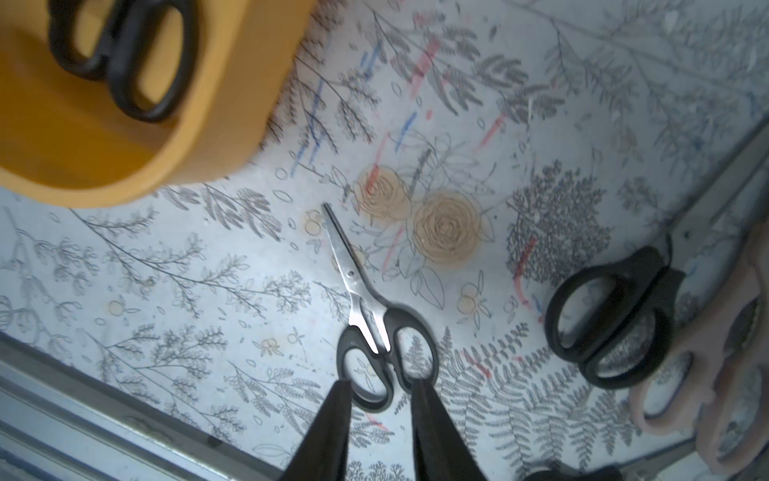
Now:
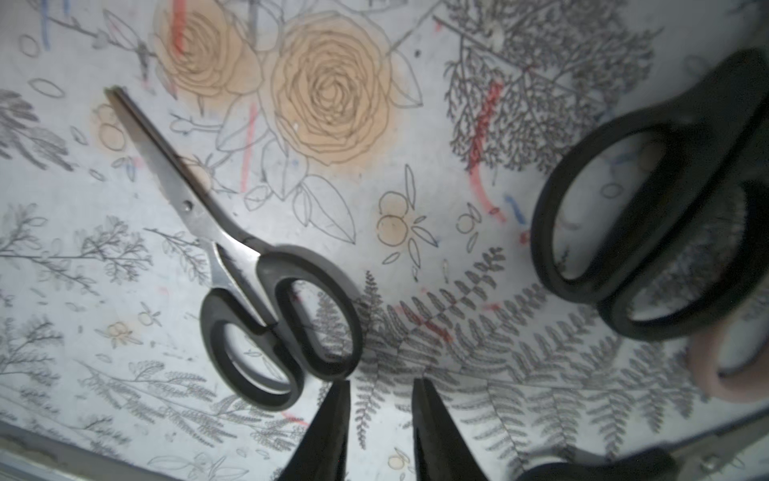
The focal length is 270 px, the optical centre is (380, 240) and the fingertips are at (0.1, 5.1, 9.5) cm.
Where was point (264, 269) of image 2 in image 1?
[388, 318]
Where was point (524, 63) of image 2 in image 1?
[548, 231]
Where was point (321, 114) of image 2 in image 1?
[438, 236]
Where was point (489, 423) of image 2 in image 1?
[507, 438]
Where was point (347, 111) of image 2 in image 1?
[453, 237]
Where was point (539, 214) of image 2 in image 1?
[551, 309]
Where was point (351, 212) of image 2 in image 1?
[444, 291]
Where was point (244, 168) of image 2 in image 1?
[387, 257]
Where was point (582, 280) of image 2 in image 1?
[572, 349]
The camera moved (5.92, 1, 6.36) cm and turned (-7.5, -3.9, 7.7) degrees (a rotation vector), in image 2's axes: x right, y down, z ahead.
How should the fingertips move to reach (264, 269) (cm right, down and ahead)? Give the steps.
Match in image 1: (388, 318)
Lens distortion: small
Corrected for the turn = (388, 318) rotated by (7.5, 3.9, -7.7) degrees = (414, 278)
Parallax in x = 414 - 264 = 150 px
Pixels from centre = 414 - 380 = 34 px
Depth = (focal length * move right - pixels from centre * move ahead) / parallax = (270 * 5.92 - 34 * 6.36) / 150 = (1598.4 - 216.24) / 150 = 1382.16 / 150 = 9.2 cm
Right of the camera = (x - centre x) * depth / focal length = (264 - 380) * 9.2 / 270 = -4.0 cm
Down from the camera = (y - centre y) * depth / focal length = (269 - 240) * 9.2 / 270 = 1.0 cm
Offset = (right, down, depth) - fingertips = (-4.0, 1.0, 9.2) - (0.1, 5.1, 9.5) = (-4.1, -4.1, -0.3) cm
Would the fingertips close on that exact spot? no
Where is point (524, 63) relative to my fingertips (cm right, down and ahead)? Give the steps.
Match in image 1: (548, 231)
Lens distortion: small, but non-square pixels can throw off triangulation
Depth ~ 7.6 cm
Right of the camera ~ 4.1 cm
Down from the camera ~ -4.7 cm
Offset = (right, down, depth) - fingertips = (4.1, -4.7, 7.6) - (0.1, 5.1, 9.5) = (4.0, -9.8, -1.9) cm
Would the fingertips close on that exact spot? no
